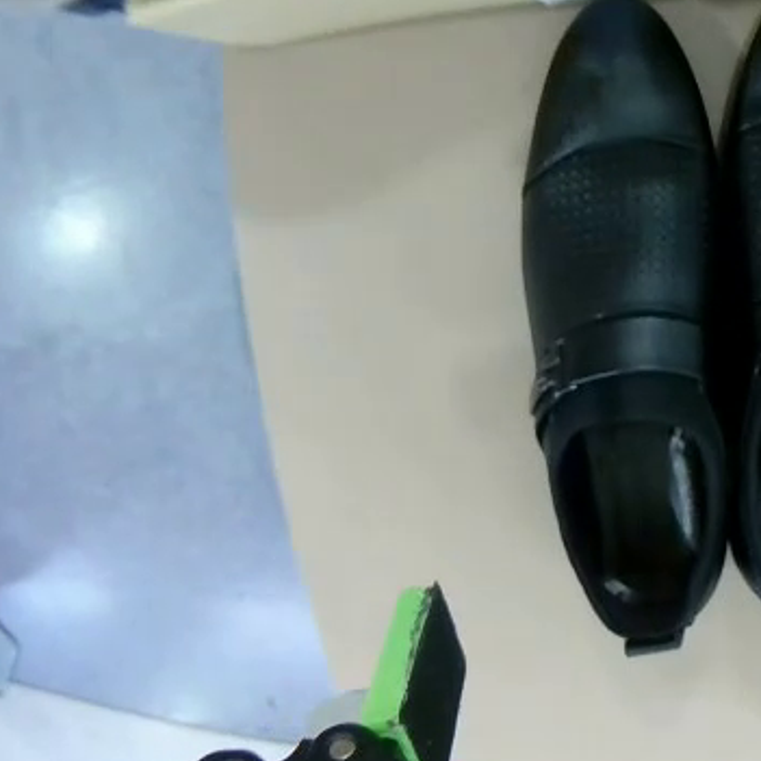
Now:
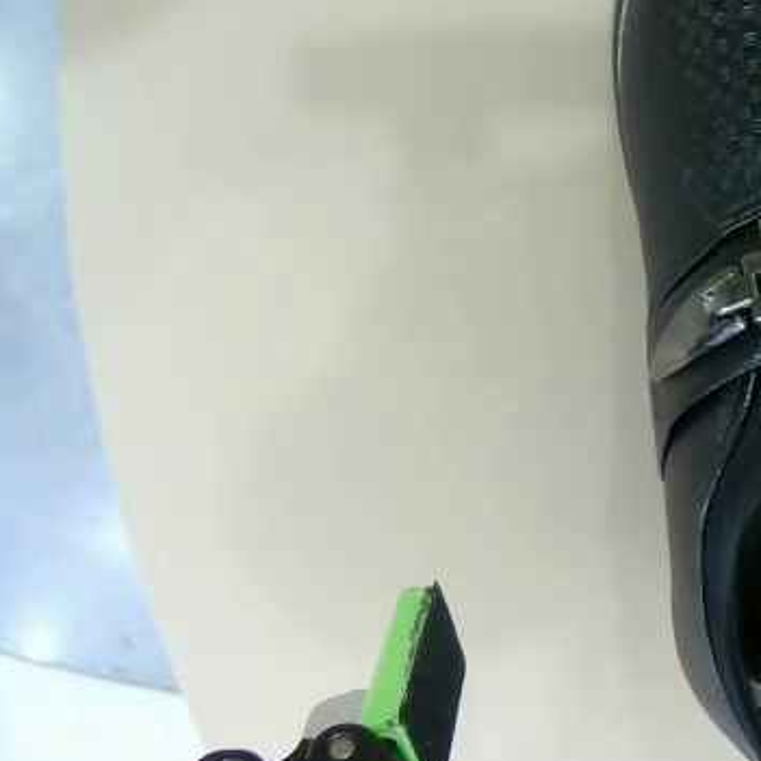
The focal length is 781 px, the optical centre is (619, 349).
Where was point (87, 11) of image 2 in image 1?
[258, 246]
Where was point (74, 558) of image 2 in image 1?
[223, 628]
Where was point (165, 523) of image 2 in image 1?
[314, 520]
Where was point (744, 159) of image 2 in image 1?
[555, 315]
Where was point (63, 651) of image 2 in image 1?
[210, 713]
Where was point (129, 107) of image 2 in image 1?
[287, 296]
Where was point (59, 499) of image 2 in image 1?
[209, 577]
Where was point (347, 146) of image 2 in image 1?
[401, 313]
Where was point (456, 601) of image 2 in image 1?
[478, 558]
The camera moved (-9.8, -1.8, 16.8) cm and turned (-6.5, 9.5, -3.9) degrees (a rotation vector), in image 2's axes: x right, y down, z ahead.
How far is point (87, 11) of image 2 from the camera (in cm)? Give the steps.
Same point in image 1: (258, 246)
Lens distortion: too large to triangulate
Depth ≈ 16.1 cm
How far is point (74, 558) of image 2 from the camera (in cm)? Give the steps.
Same point in image 1: (223, 628)
Lens distortion: too large to triangulate
Depth ≈ 116.9 cm
